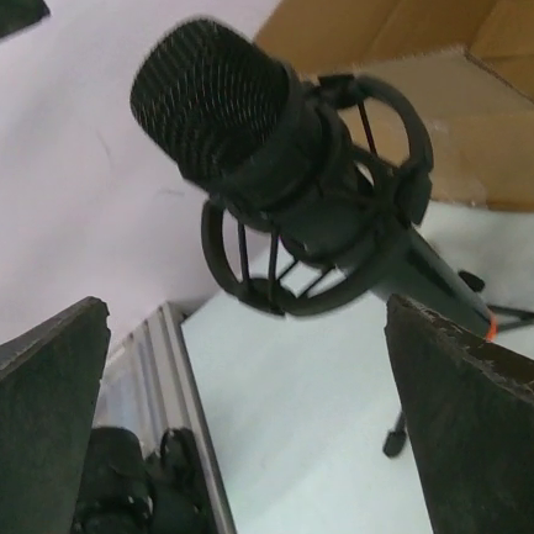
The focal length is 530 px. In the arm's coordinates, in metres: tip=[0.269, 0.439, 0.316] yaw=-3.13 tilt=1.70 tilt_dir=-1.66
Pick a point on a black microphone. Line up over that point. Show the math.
Black microphone: pixel (246, 123)
Where the gripper would land: below the picture
Gap right in the picture: about 0.020 m
Gap up in the picture: about 0.043 m
Picture right, in the arm's axes = (cos(yaw), sin(yaw)) = (cos(-3.13), sin(-3.13)) = (-1.000, -0.012)
Picture up, in the arm's axes = (-sin(yaw), cos(yaw)) = (0.012, -1.000)
Move = gap right * picture right + gap up * picture up = 0.020 * (-1.000, -0.012) + 0.043 * (0.012, -1.000) = (-0.019, -0.043) m
Goal = tip + move = (0.269, 0.439) + (-0.019, -0.043) = (0.250, 0.396) m
Distance to move = sqrt((-0.019)^2 + (-0.043)^2) = 0.047 m
Lined up before the move (within 0.02 m)? 0.047 >= 0.02, so no
